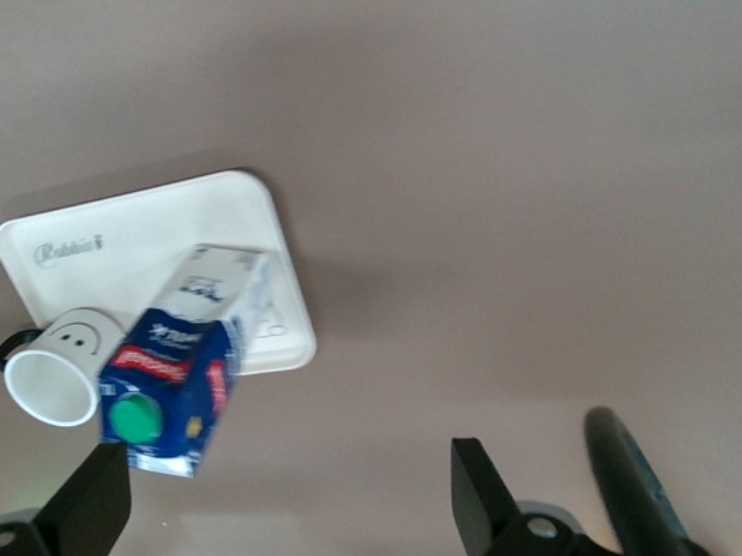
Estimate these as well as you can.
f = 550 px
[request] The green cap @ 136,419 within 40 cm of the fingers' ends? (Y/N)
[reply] Y
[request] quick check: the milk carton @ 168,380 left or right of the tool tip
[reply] left
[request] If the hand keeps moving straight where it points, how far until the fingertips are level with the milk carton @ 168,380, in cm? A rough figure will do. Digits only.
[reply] 21
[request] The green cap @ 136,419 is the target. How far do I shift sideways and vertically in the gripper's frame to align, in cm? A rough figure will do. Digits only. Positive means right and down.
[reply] (-11, 8)
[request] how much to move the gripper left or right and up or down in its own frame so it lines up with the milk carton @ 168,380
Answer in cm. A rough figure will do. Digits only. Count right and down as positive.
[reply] (-10, 5)
